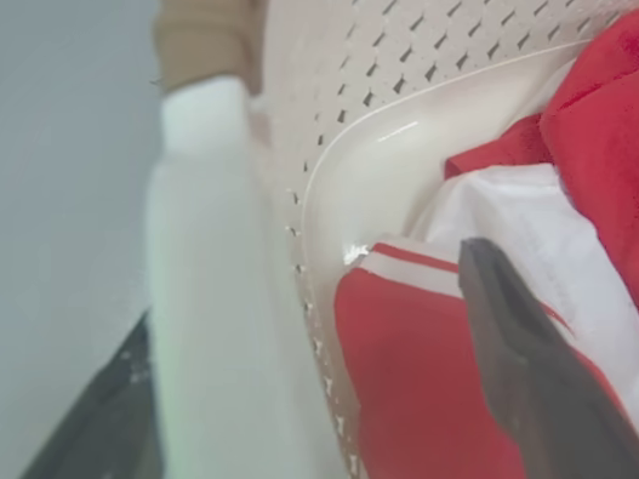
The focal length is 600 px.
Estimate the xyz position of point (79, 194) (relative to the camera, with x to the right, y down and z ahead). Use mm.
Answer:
(-91, -17, 231)

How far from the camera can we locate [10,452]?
220mm

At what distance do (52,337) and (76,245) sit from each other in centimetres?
3.5

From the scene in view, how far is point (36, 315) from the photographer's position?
0.225 meters

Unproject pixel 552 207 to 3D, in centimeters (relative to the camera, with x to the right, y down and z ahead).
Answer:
(7.4, -1.0, 18.2)

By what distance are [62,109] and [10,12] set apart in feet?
0.147

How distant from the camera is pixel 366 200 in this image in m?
0.201

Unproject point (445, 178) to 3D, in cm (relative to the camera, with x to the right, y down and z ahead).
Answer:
(4.4, -2.1, 20.3)

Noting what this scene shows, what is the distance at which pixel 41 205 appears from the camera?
230 millimetres

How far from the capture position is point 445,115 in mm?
213

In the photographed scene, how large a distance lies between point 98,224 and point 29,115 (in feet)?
0.165

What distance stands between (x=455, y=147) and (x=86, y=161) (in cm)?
14.0

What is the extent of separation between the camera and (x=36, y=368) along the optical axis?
0.224 m

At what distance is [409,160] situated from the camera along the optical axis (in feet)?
0.685

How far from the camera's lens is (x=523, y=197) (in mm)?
183

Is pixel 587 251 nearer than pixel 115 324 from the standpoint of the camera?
Yes

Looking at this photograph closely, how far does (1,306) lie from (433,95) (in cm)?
17.6

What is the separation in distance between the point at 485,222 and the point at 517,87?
66mm

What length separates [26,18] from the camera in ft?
0.776

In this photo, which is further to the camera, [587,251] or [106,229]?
[106,229]
